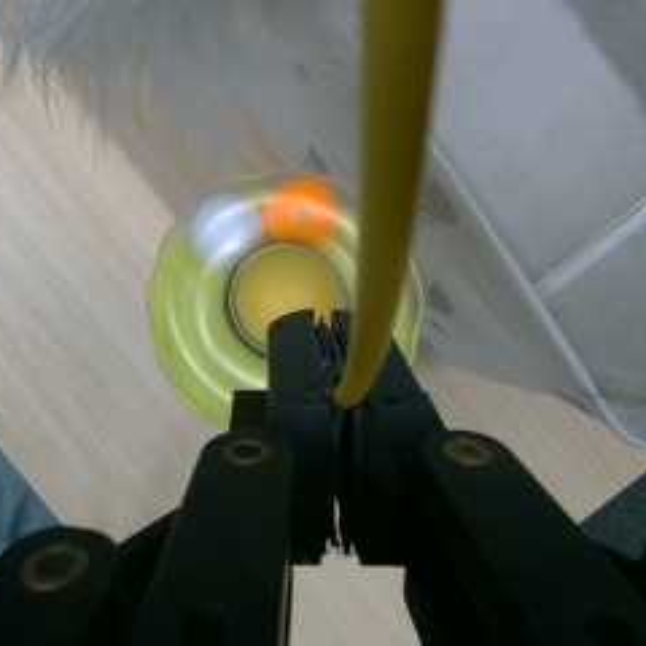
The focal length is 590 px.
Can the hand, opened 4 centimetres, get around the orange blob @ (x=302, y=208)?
yep
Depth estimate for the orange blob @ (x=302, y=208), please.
16.2 centimetres
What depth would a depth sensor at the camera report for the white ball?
16.2 centimetres
